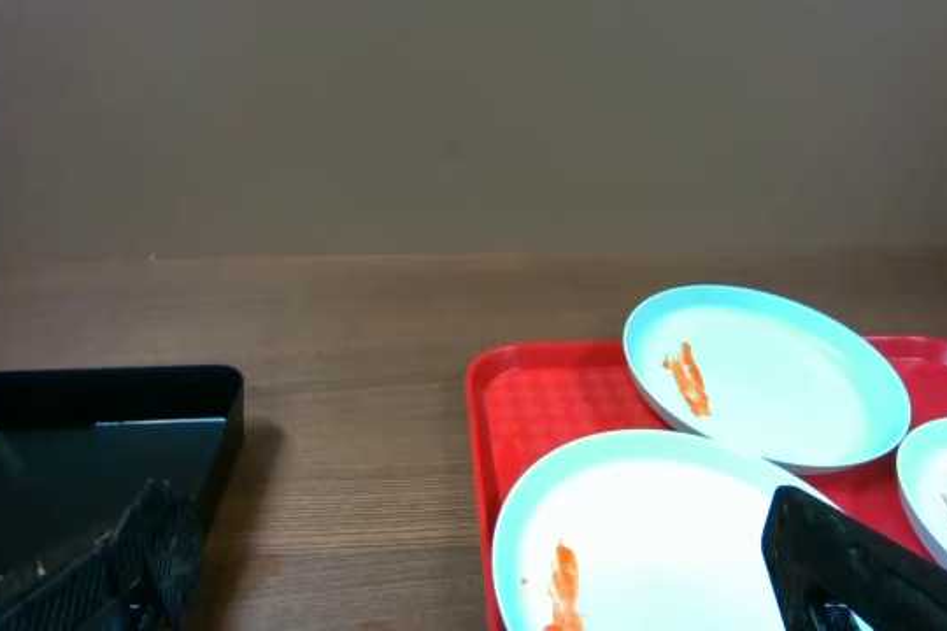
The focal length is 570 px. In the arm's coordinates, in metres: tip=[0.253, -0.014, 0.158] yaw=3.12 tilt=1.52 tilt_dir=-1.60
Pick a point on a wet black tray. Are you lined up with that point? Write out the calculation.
Wet black tray: at (46, 440)
Where the gripper would land if it went straight down: below the picture
Gap right in the picture ≈ -0.259 m
Gap up in the picture ≈ 0.196 m
Picture right, in the arm's axes = (cos(yaw), sin(yaw)) = (cos(3.12), sin(3.12)) = (-1.000, 0.022)
Picture up, in the arm's axes = (-sin(yaw), cos(yaw)) = (-0.022, -1.000)
Move = gap right × picture right + gap up × picture up = -0.259 × (-1.000, 0.022) + 0.196 × (-0.022, -1.000) = (0.255, -0.202) m
Goal = tip + move = (0.253, -0.014) + (0.255, -0.202) = (0.508, -0.216) m
Length of the move = √(0.255² + (-0.202)²) = 0.325 m
Lined up (within 0.02 m)? 0.325 ≥ 0.02, so no
